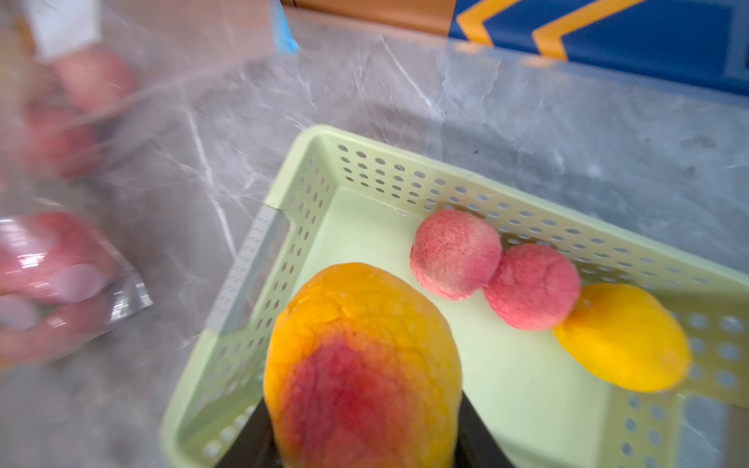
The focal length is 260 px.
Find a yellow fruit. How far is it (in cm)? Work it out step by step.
Location: (620, 334)
Edge pixels: (601, 378), (657, 301)
Span in pixels = √((657 − 601)² + (378 − 301)²) = 95 px
Actual span ≈ 5.8 cm
Depth = focal length × actual span / span in pixels = 260 × 5.8 / 95 = 15.9 cm
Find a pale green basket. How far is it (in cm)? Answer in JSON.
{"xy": [355, 192], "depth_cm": 25.6}
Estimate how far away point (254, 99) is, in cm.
29.4
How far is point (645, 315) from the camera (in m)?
0.164
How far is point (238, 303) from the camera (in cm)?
16.6
